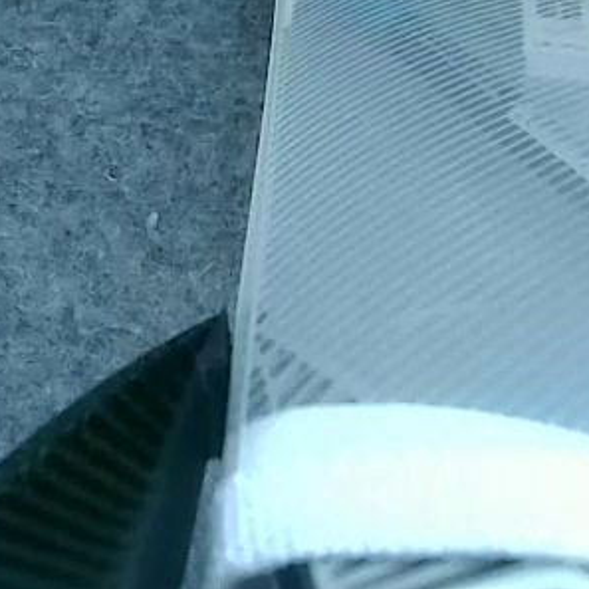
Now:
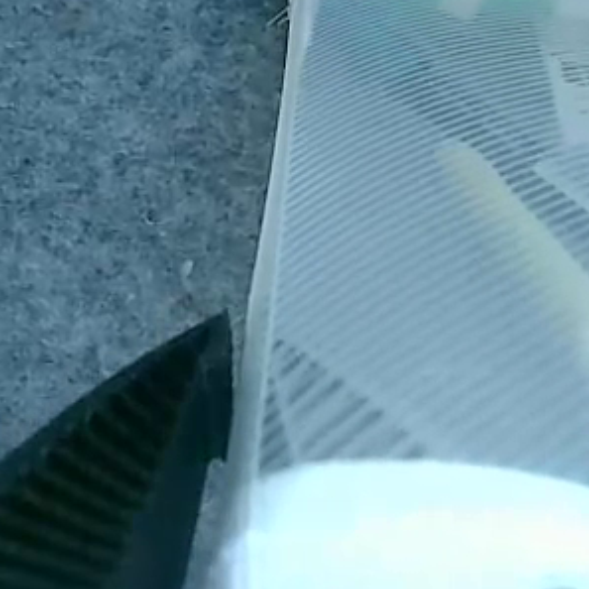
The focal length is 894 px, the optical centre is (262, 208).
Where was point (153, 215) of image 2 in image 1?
[115, 171]
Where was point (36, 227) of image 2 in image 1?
[2, 195]
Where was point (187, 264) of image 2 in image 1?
[152, 217]
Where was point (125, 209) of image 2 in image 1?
[87, 168]
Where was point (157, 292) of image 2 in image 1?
[126, 247]
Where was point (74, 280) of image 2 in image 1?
[44, 244]
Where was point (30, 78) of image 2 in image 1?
out of view
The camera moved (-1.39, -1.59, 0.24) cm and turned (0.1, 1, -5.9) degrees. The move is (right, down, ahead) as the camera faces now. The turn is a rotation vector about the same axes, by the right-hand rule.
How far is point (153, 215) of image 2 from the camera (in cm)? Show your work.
In image 1: (115, 171)
Lens distortion: small
Without the rotation = (115, 171) rotated by (-0.1, -1, 5.9) degrees = (103, 157)
Shift in y = 157 - 215 = -58 px
Pixels from centre = 157 - 208 = -51 px
Depth = (focal length * move down - pixels from centre * move ahead) / shift = (894 * (-1.59) - (-51) * 0.24) / (-58) = (-1421.46 - (-12.24)) / (-58) = -1409.22 / (-58) = 24.3 cm
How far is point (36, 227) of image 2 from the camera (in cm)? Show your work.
In image 1: (2, 195)
Lens distortion: small
Without the rotation = (2, 195) rotated by (-0.1, -1, 5.9) degrees = (-12, 169)
Shift in y = 169 - 227 = -58 px
Pixels from centre = 169 - 208 = -39 px
Depth = (focal length * move down - pixels from centre * move ahead) / shift = (894 * (-1.59) - (-39) * 0.24) / (-58) = (-1421.46 - (-9.36)) / (-58) = -1412.1 / (-58) = 24.3 cm
